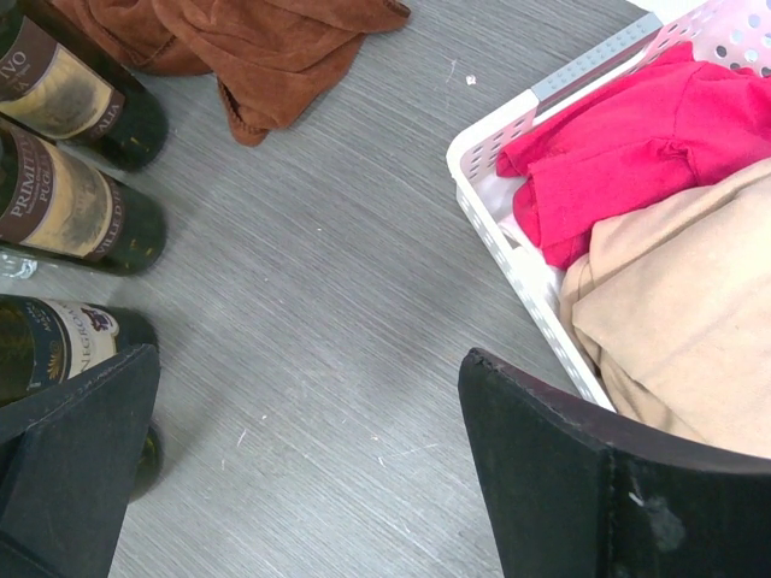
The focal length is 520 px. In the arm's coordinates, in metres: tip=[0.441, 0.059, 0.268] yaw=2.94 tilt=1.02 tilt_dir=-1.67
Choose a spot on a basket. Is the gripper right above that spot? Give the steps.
Basket: at (765, 35)
Where the gripper would land: (362, 362)
Error right in the picture ≈ 0.241 m
Error up in the picture ≈ 0.187 m
Picture right, in the arm's axes = (cos(yaw), sin(yaw)) = (cos(2.94), sin(2.94)) = (-0.980, 0.200)
Picture up, in the arm's axes = (-sin(yaw), cos(yaw)) = (-0.200, -0.980)
Move = error right · picture right + error up · picture up = 0.241 · (-0.980, 0.200) + 0.187 · (-0.200, -0.980) = (-0.274, -0.135) m
Goal = tip + move = (0.441, 0.059) + (-0.274, -0.135) = (0.167, -0.076) m
Length of the move = √((-0.274)² + (-0.135)²) = 0.305 m
Lined up (within 0.02 m)? 0.305 ≥ 0.02, so no
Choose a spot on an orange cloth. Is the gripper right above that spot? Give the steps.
Orange cloth: at (276, 47)
Where the gripper would land: (362, 362)
Error right in the picture ≈ -0.062 m
Error up in the picture ≈ 0.244 m
Picture right, in the arm's axes = (cos(yaw), sin(yaw)) = (cos(2.94), sin(2.94)) = (-0.980, 0.200)
Picture up, in the arm's axes = (-sin(yaw), cos(yaw)) = (-0.200, -0.980)
Move = error right · picture right + error up · picture up = -0.062 · (-0.980, 0.200) + 0.244 · (-0.200, -0.980) = (0.012, -0.252) m
Goal = tip + move = (0.441, 0.059) + (0.012, -0.252) = (0.453, -0.193) m
Length of the move = √(0.012² + (-0.252)²) = 0.252 m
Lined up (within 0.02 m)? 0.252 ≥ 0.02, so no
